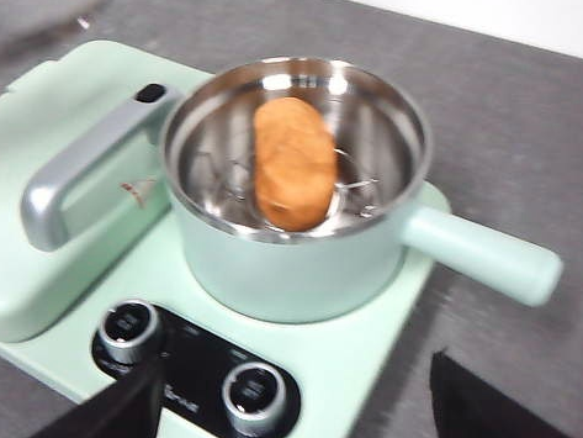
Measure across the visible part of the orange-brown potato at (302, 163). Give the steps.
Actual size ~ 4.8 cm
Opposite edges: (254, 165), (336, 163)
Size in the image = sqrt((336 - 254)**2 + (165 - 163)**2) = 82 px
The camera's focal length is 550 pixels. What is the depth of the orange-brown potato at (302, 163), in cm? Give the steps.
Depth = focal length * actual size / size in the image = 550 * 4.8 / 82 = 32.2 cm
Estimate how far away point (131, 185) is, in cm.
37.1
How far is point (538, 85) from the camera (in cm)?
59.0
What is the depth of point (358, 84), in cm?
35.3
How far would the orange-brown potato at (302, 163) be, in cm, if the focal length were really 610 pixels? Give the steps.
Depth = focal length * actual size / size in the image = 610 * 4.8 / 82 = 35.7 cm
